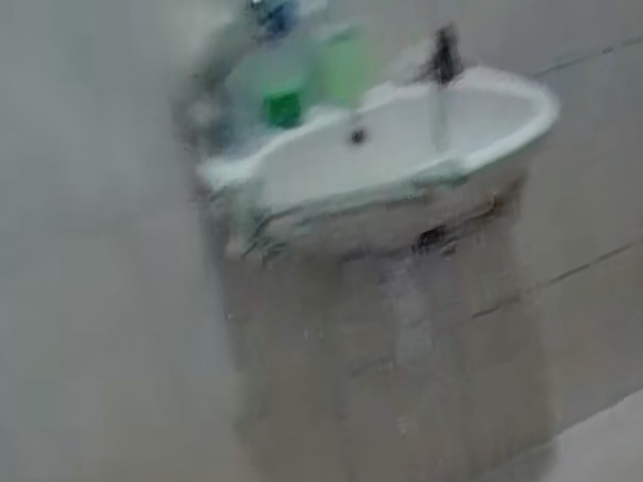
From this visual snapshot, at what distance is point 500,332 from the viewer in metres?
1.589

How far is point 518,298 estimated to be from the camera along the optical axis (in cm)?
156.6

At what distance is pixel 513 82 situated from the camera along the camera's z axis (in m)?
1.284

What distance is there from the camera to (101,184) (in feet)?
4.012

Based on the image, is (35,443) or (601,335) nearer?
(35,443)

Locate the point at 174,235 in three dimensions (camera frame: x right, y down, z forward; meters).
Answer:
(-0.228, -0.008, 1.303)

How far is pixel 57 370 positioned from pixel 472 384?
2.525ft

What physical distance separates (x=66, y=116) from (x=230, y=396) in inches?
26.64

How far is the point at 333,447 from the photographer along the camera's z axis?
160.9 cm

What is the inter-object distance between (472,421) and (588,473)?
30.9cm

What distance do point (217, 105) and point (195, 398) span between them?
60.8cm

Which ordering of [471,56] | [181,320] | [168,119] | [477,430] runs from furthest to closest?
[477,430] > [181,320] > [471,56] > [168,119]

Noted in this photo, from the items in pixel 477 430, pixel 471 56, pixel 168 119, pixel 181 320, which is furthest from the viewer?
pixel 477 430

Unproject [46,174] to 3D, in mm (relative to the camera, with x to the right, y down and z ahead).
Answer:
(-375, -90, 1142)

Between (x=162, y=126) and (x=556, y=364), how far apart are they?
954mm

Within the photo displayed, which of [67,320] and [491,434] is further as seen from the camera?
[491,434]

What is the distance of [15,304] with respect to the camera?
135.5cm

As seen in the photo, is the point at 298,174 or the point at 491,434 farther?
the point at 491,434

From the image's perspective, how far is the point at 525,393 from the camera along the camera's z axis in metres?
1.675

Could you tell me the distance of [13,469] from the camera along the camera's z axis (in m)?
1.515

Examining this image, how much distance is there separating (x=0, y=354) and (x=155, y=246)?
35.2 centimetres

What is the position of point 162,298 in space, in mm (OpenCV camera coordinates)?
(-270, 98, 1430)

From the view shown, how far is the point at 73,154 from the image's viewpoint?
44.36 inches
